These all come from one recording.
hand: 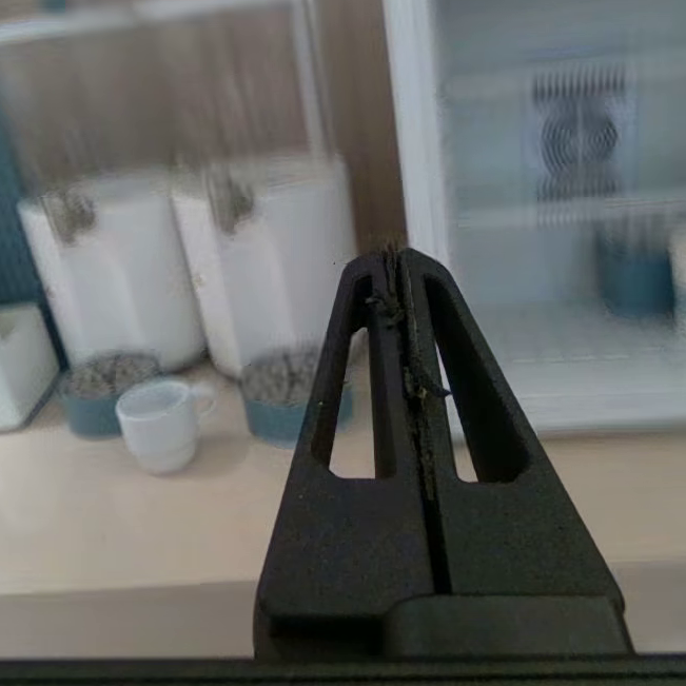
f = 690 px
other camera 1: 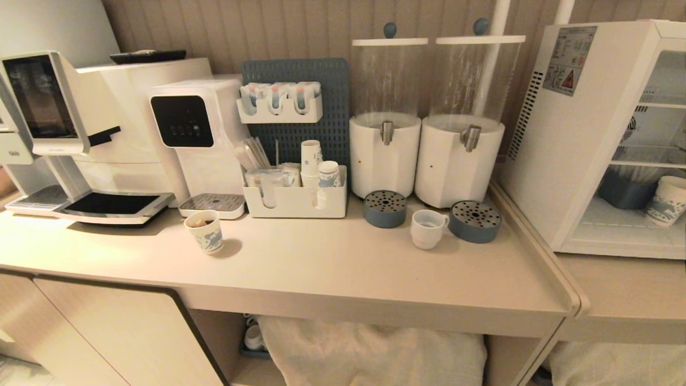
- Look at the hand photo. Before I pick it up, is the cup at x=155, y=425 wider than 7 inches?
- No
